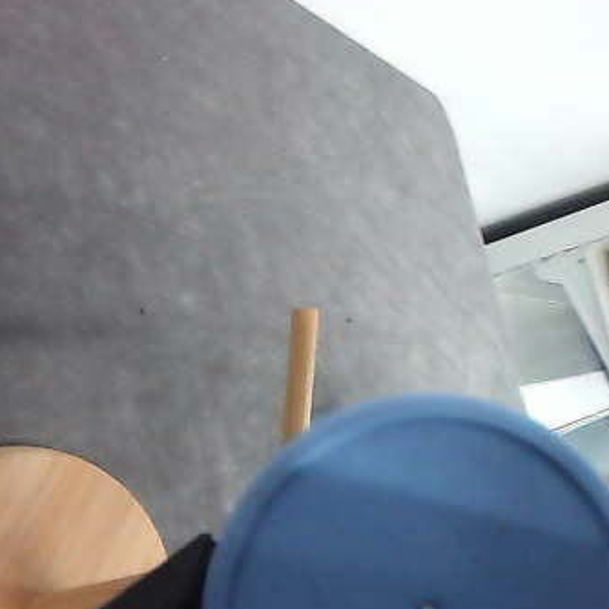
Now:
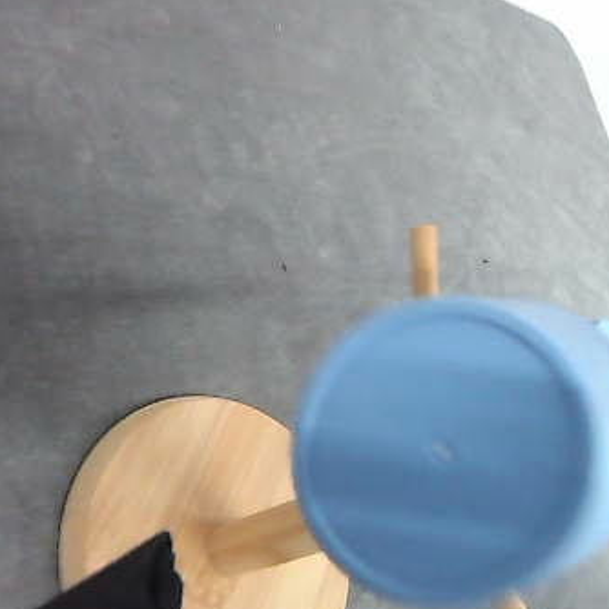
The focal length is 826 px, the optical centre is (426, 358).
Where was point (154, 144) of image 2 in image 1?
[13, 167]
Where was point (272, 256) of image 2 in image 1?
[130, 298]
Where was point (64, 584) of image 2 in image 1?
out of view
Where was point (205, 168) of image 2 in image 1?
[67, 198]
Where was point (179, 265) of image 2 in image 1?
[26, 300]
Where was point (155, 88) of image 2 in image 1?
[22, 106]
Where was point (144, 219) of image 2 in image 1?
out of view
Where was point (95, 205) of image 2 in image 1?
out of view
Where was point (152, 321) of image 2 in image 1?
out of view
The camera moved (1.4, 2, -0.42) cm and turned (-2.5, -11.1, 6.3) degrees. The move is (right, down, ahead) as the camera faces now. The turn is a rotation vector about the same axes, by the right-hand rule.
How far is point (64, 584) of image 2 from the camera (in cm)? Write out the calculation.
Match in image 1: out of view, so can't triangulate
Estimated depth ≈ 33.3 cm
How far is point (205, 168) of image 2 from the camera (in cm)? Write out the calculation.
Match in image 1: (67, 198)
Lens distortion: small
With the camera's turn undone = (67, 198) rotated by (2.5, 11.1, -6.3) degrees = (226, 201)
Shift in y = 201 - 168 = 33 px
Pixels from centre = 201 - 358 = -157 px
Depth = (focal length · move down - pixels from centre · move ahead) / shift = (826 · 2 - (-157) · (-0.42)) / 33 = (1652 - 65.94) / 33 = 1586.06 / 33 = 48.1 cm
